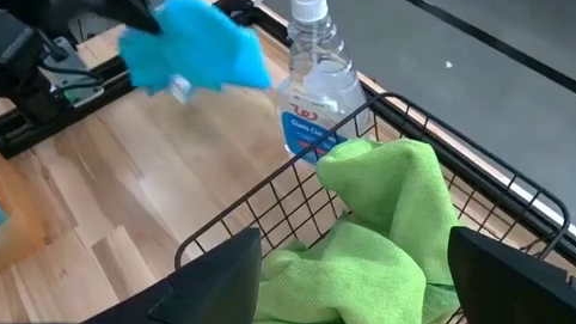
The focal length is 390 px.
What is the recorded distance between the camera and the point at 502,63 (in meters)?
1.782

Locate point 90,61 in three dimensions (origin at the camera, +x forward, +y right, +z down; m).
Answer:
(0.716, -0.341, -0.173)

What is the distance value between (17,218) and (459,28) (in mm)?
2063

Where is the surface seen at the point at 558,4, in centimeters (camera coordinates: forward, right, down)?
(198.8, 145.8, -85.2)

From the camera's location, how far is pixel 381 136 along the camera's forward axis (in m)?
0.545

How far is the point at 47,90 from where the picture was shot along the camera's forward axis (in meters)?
0.597

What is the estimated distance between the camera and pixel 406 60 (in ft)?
6.156

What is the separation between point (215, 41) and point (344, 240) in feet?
0.963

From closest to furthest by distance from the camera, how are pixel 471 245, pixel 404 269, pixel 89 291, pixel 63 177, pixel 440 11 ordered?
pixel 471 245
pixel 404 269
pixel 89 291
pixel 63 177
pixel 440 11

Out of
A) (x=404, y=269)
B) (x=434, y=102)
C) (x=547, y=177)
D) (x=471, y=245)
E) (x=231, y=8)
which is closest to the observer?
(x=471, y=245)

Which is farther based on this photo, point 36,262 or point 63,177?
point 63,177

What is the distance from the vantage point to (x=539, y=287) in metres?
0.065

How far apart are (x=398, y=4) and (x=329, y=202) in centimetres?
201.2

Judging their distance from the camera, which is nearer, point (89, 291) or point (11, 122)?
point (89, 291)

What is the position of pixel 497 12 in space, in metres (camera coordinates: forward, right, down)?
(2.015, 1.127, -0.803)

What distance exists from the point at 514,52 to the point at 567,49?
0.836 feet

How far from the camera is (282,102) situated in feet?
1.478

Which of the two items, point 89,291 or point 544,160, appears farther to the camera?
point 544,160

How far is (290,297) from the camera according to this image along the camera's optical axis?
0.261m

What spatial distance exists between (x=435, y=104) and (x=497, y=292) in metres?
1.743

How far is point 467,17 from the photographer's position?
2019 mm

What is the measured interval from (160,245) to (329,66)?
0.973 feet

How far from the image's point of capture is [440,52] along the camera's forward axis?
6.176 ft
